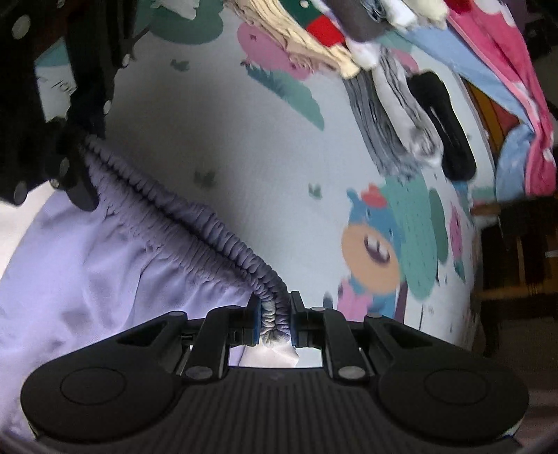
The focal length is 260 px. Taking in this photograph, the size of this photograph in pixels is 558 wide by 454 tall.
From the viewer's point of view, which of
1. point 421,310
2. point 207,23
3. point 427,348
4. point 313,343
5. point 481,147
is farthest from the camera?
point 481,147

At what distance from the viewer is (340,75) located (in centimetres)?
43.5

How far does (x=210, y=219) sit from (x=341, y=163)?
0.313 metres

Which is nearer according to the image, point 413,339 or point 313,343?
point 413,339

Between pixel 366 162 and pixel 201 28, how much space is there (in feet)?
1.166

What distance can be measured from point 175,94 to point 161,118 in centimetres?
3.8

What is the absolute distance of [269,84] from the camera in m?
0.330

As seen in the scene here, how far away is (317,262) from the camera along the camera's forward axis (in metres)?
0.330

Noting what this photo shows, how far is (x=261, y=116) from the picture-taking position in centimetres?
31.3

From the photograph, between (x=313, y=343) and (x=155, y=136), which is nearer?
(x=313, y=343)

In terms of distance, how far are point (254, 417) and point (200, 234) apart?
100 millimetres

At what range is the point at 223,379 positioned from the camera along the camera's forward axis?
55 millimetres

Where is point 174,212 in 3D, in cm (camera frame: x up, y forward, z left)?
(1.1, 12.2, 4.9)

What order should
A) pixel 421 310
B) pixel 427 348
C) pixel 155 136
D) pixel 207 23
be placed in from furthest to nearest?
1. pixel 421 310
2. pixel 207 23
3. pixel 155 136
4. pixel 427 348

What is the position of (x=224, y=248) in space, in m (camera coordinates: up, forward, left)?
(-0.007, 0.133, 0.026)

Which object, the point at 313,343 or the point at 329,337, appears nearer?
the point at 329,337

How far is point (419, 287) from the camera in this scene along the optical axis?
1.602 ft

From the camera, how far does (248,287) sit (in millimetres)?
139

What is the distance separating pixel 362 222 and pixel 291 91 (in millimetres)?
233

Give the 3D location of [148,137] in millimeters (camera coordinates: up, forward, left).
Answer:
(100, 228, 128)

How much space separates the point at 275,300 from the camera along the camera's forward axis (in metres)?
0.138

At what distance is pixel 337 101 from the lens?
41.6 centimetres
